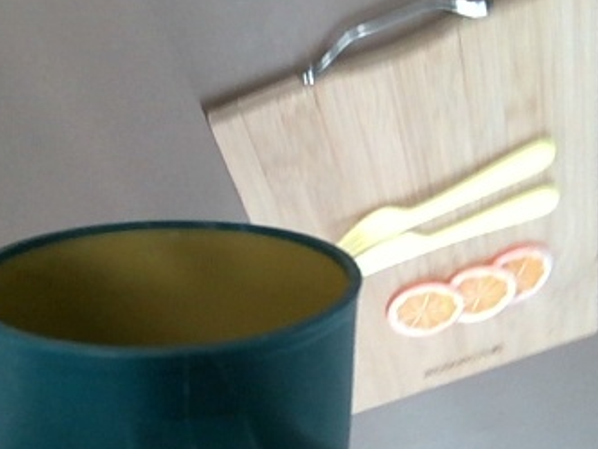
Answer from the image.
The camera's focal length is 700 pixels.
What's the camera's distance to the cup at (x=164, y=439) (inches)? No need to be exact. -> 4 inches.
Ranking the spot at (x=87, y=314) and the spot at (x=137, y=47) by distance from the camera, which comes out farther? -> The spot at (x=137, y=47).
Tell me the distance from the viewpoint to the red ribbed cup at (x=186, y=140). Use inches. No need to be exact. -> Not in view.
